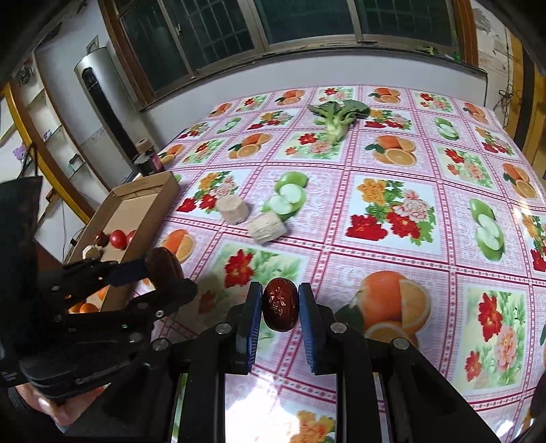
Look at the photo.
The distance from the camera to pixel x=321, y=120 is 36 cm.
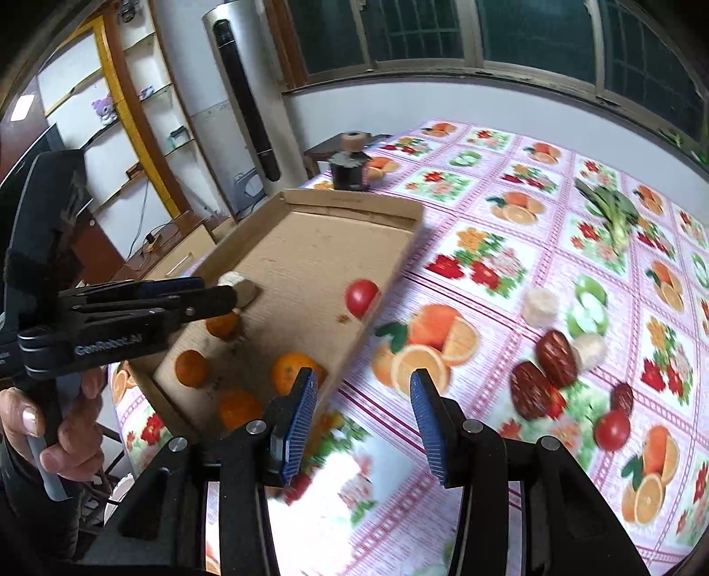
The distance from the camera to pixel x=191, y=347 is 24 cm.
